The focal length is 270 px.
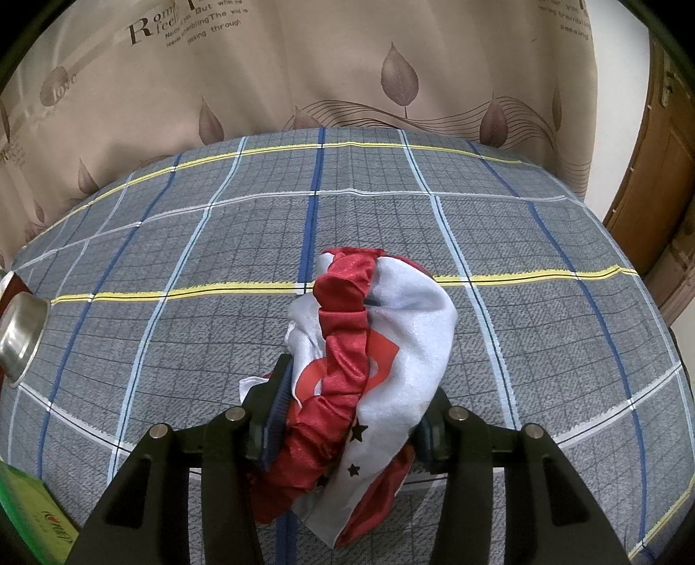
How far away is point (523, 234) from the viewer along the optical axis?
0.601 ft

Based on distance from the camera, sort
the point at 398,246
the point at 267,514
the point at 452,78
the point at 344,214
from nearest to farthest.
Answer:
the point at 267,514
the point at 398,246
the point at 344,214
the point at 452,78

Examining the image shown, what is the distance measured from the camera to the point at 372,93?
0.279 m

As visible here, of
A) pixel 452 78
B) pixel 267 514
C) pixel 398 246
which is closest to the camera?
pixel 267 514

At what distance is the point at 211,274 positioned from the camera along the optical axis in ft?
0.548

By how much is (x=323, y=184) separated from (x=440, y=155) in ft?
0.509

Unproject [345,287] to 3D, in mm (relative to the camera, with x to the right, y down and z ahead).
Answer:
(0, -3, 94)

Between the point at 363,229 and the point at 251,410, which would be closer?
the point at 251,410

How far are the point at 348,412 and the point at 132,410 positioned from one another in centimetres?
12.6

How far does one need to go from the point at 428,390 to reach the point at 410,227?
0.139 metres

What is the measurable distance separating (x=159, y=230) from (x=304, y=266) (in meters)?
0.169

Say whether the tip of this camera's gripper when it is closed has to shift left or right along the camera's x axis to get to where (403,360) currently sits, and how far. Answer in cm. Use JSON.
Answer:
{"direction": "right", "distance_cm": 1.7}

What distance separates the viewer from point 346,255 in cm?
10.3

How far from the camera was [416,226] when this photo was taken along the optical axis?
0.191 metres

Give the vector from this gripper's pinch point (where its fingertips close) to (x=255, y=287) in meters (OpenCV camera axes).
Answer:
(-0.056, -0.040, 0.028)

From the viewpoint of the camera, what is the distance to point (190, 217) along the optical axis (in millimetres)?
218

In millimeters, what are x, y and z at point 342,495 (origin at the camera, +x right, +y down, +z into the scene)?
(-1, 68, 72)

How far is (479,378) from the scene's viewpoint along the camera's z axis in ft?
0.378

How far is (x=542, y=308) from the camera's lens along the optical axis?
0.137 metres

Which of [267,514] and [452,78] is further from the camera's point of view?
[452,78]

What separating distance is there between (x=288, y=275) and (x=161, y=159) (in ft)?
1.150

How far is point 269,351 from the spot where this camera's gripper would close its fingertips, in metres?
0.041

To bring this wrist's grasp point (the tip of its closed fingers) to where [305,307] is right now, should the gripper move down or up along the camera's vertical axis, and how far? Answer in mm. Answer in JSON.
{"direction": "up", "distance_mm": 31}

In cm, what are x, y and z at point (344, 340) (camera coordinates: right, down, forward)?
(-0.1, 1.7, 9.5)

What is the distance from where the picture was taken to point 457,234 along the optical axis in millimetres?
185

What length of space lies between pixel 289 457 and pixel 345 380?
3.4 centimetres

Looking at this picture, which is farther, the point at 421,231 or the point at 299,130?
the point at 299,130
